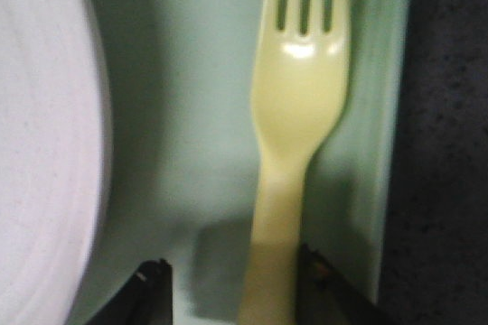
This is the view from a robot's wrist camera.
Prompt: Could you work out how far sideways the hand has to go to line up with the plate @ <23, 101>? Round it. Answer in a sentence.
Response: To line the gripper up with the plate @ <23, 101>, it needs to move 7cm left.

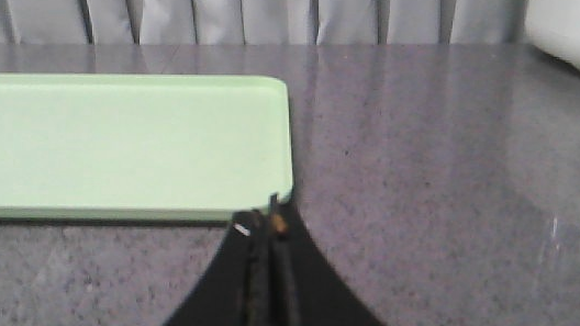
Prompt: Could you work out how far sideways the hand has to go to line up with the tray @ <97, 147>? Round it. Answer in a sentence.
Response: To line the gripper up with the tray @ <97, 147>, it needs to move 13cm left.

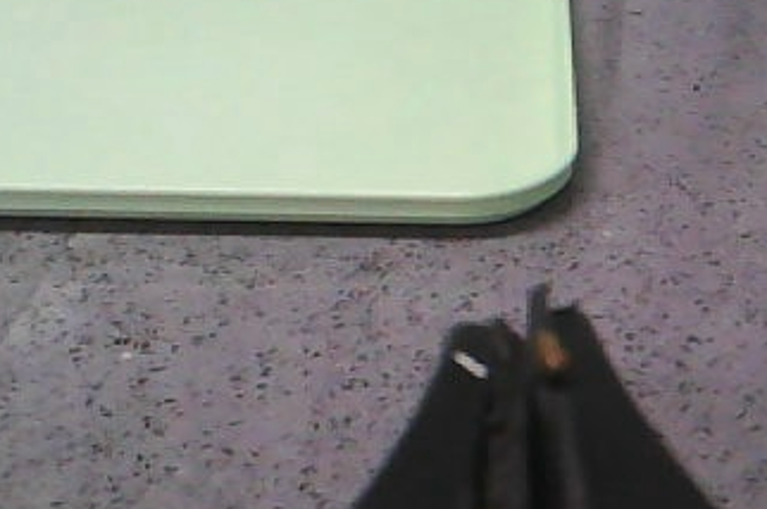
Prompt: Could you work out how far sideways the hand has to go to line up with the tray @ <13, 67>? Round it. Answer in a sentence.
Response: To line the gripper up with the tray @ <13, 67>, it needs to move 18cm left.

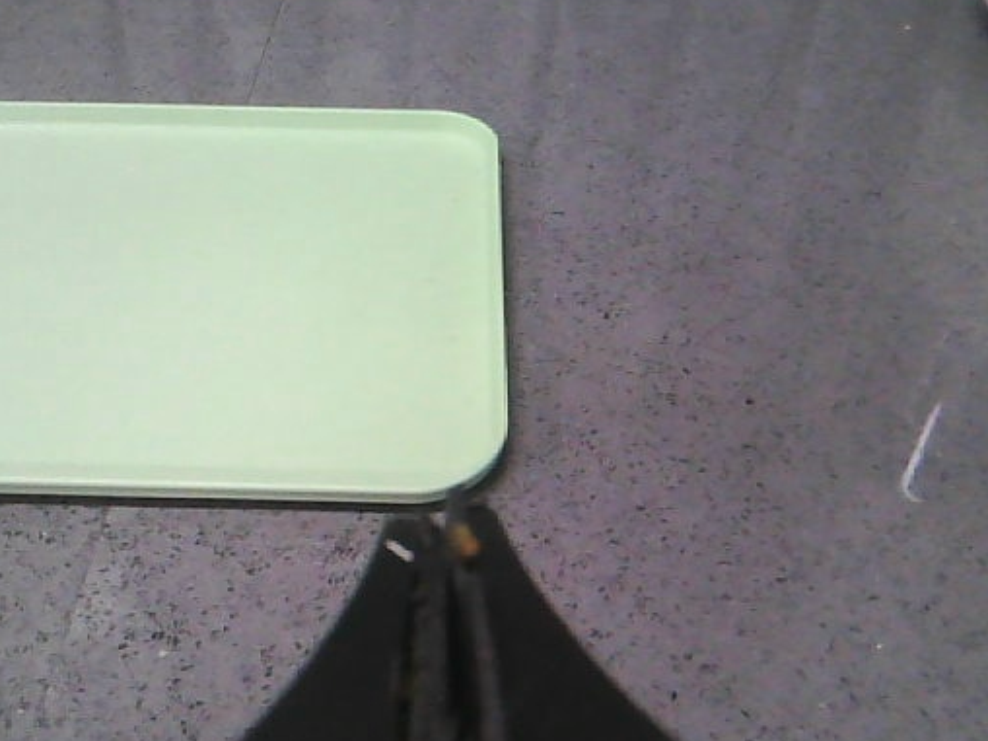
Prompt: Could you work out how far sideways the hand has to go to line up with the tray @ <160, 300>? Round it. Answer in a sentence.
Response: To line the gripper up with the tray @ <160, 300>, it needs to move 12cm left.

